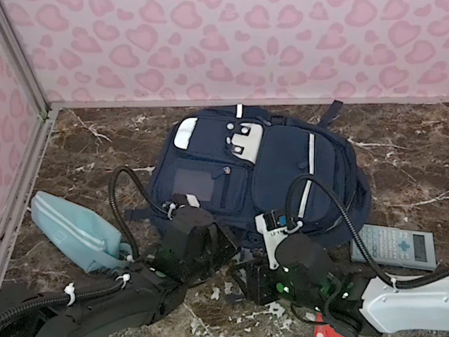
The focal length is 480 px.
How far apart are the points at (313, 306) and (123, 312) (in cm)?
28.3
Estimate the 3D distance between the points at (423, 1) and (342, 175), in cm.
42.5
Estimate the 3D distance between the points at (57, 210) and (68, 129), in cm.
28.4
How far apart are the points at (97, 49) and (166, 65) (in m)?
0.16
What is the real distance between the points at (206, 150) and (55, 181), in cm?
35.8
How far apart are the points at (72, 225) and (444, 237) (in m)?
0.75
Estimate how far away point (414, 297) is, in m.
0.57
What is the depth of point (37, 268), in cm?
95.4
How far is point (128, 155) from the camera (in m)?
1.13
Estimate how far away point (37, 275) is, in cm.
94.1
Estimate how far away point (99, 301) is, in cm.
54.3
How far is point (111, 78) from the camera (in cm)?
121.1
